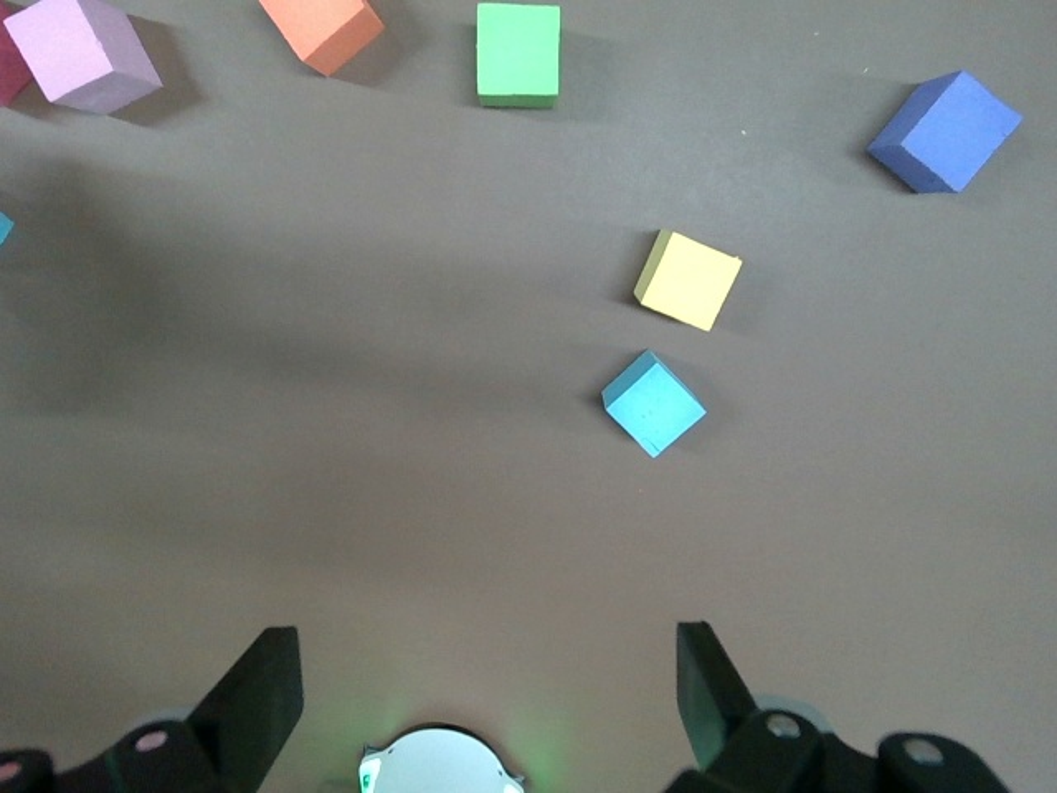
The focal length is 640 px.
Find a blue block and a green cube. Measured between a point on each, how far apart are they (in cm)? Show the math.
Blue block: at (952, 123), depth: about 45.6 cm
Green cube: at (519, 37), depth: about 45.7 cm
Gap across the image: about 31.8 cm
Depth gap = 45.7 - 45.6 = 0.1 cm
Total distance = sqrt(gap across the image^2 + depth gap^2) = sqrt(31.8^2 + 0.1^2) = 31.8 cm
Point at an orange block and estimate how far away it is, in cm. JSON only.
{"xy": [324, 32], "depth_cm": 46.3}
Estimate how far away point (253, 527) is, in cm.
64.9
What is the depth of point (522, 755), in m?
0.716
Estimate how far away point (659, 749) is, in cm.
70.2
